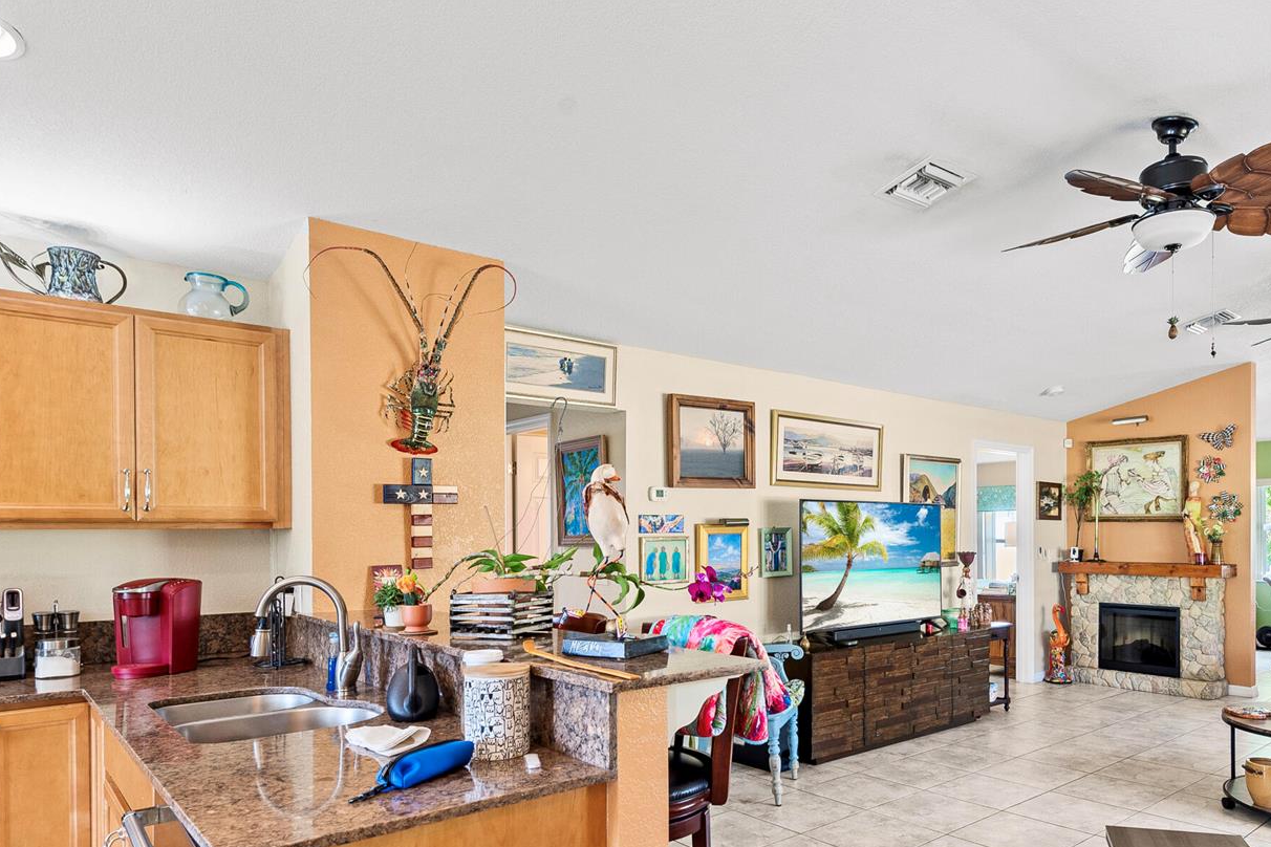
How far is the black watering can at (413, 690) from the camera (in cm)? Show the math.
Endpoints: (413, 648), (413, 722)
True size: about 18.4 cm
Size in pixels = 722 - 648 = 74 px
Focal length: about 830 px
Distance = focal length * true size / size in pixels = 830 * 18.4 / 74 = 206.4 cm
